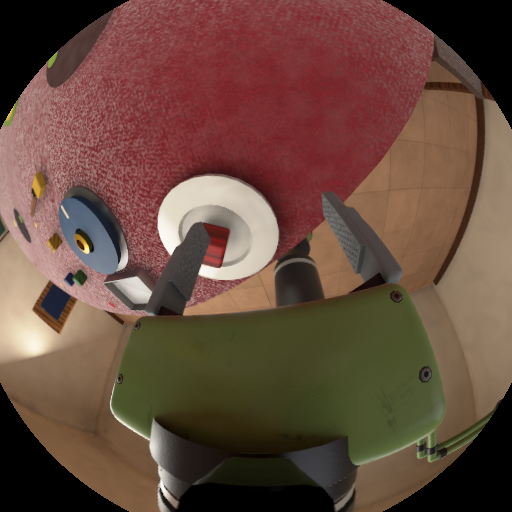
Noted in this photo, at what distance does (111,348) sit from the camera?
226.6 centimetres

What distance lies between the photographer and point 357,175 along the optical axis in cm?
22.3

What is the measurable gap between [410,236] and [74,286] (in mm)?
2528

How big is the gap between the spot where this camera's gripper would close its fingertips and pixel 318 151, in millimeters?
160

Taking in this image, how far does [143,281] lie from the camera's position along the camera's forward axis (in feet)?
1.231

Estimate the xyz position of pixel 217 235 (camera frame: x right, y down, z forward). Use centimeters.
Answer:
(-5.6, -3.0, 24.5)

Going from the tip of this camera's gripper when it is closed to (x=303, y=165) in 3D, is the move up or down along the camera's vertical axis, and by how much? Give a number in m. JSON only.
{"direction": "up", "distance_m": 0.101}

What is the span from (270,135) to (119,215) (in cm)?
33.5

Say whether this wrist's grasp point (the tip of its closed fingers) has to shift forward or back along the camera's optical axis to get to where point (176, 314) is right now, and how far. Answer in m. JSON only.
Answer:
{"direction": "back", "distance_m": 0.066}

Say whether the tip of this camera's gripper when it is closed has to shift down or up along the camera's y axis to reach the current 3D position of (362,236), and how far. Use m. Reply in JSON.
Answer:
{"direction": "down", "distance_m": 0.023}

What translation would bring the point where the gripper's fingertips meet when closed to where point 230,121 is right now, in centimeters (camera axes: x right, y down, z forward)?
(-4.0, -15.1, 4.1)

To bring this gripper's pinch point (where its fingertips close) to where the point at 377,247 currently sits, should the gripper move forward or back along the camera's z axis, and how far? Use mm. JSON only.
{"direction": "back", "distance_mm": 75}

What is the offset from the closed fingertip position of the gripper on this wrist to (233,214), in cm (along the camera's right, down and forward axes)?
(-4.0, -3.2, 12.0)

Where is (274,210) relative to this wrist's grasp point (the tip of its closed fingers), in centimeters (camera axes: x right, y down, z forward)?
(2.6, -4.2, 13.5)

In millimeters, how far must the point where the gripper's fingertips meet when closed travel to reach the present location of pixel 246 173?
132

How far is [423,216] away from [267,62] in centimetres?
174.7

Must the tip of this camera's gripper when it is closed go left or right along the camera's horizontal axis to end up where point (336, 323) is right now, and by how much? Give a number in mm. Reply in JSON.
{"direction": "right", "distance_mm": 16}

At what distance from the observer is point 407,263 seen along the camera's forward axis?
1.386 m

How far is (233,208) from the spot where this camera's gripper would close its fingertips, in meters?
0.118

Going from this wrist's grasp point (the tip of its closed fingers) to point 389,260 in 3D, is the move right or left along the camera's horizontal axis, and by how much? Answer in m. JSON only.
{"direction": "right", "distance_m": 0.054}
